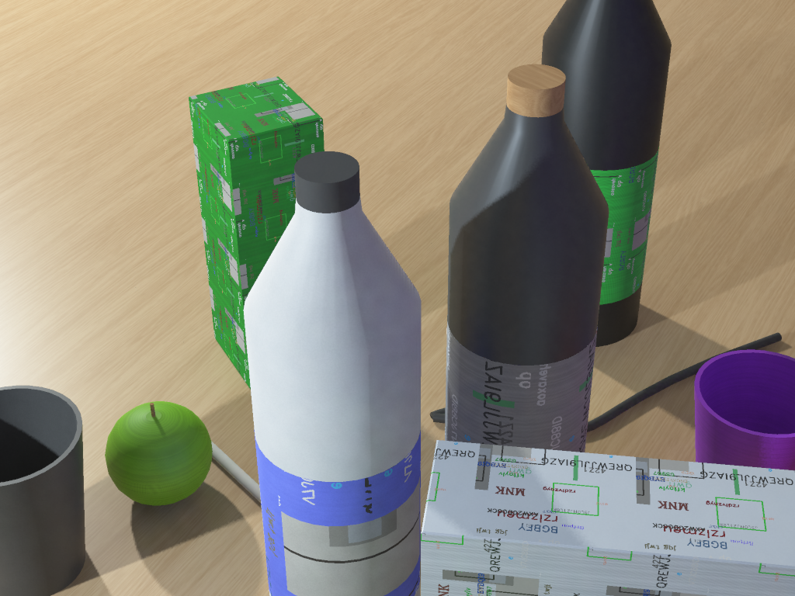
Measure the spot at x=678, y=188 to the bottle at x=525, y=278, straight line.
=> Approx. 539 millimetres.
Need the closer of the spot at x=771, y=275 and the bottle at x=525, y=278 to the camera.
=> The bottle at x=525, y=278.
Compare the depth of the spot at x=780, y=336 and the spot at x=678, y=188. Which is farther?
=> The spot at x=678, y=188.
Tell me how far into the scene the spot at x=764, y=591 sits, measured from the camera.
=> Approx. 533 millimetres.
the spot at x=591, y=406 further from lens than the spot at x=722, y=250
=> No.
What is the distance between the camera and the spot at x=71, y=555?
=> Approx. 794 millimetres.
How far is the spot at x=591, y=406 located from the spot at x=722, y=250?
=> Approx. 245 millimetres.
